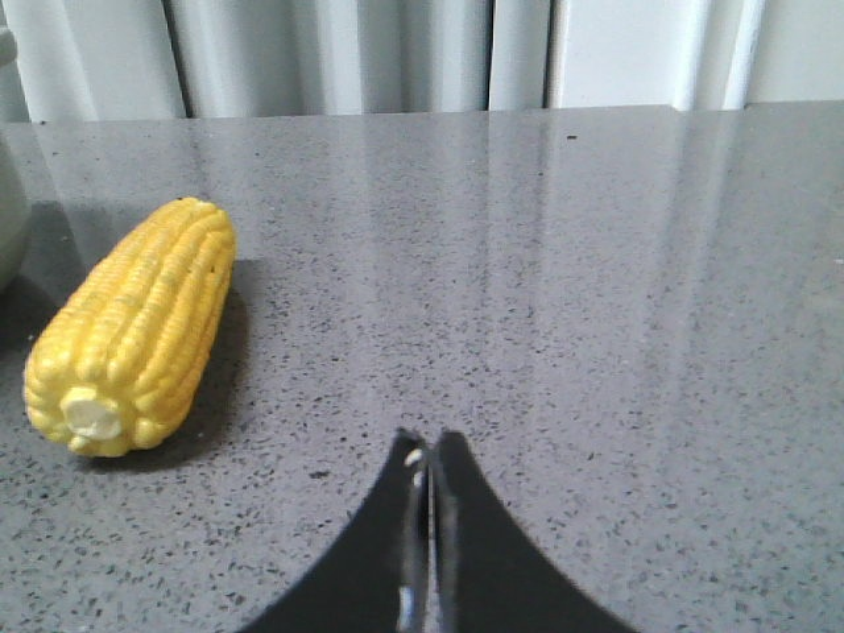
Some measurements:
After going 2 inches forward, am I still short of the yellow corn near <115, 365>? -> Yes
If you want to line up with the yellow corn near <115, 365>, is it a left or a right move? -> Left
